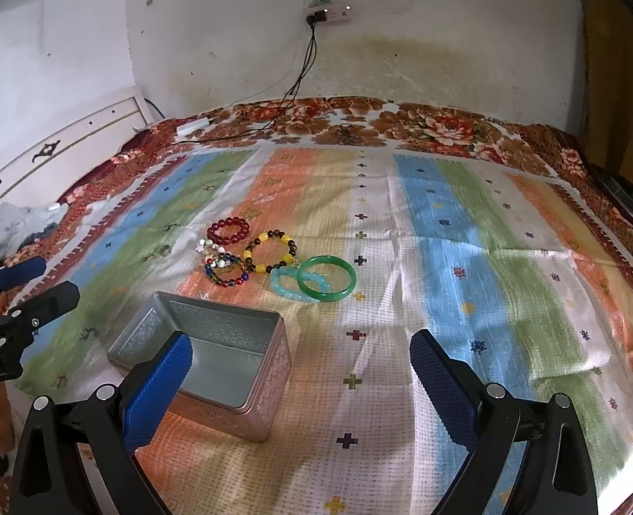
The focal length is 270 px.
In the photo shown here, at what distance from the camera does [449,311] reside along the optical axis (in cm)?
29.4

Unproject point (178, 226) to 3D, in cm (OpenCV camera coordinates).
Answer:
(-25.0, -5.6, 44.8)

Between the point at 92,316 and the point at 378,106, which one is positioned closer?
the point at 92,316

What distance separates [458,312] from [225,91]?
1200 mm

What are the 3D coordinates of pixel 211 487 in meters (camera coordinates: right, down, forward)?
(-0.078, 0.175, 0.141)

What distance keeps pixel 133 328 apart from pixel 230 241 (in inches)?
8.84

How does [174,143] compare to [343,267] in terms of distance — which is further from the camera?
[174,143]

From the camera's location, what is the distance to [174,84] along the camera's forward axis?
97.8 centimetres

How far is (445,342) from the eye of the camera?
25.9 centimetres

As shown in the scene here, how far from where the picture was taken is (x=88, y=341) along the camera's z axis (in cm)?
24.8

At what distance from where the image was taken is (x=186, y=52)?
0.870 meters

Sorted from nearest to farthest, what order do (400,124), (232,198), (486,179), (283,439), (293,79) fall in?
(283,439)
(232,198)
(486,179)
(400,124)
(293,79)

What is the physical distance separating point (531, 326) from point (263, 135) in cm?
88.9

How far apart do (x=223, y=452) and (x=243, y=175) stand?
0.568 meters

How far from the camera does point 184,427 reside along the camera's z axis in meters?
0.186

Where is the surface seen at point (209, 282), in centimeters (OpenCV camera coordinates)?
(-14.3, 3.3, 34.5)

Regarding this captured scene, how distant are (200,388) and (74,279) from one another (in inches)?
14.02

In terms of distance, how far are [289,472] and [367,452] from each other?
61 mm

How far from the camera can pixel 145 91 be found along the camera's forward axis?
99.6 centimetres

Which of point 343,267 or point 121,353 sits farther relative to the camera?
point 343,267

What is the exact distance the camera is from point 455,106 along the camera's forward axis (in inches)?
34.23

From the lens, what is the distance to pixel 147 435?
0.197 feet

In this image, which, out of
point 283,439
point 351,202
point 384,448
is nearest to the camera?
point 384,448
